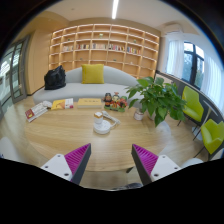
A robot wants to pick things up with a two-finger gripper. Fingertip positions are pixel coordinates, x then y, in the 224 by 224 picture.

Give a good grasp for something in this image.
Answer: [[93, 120], [104, 118]]

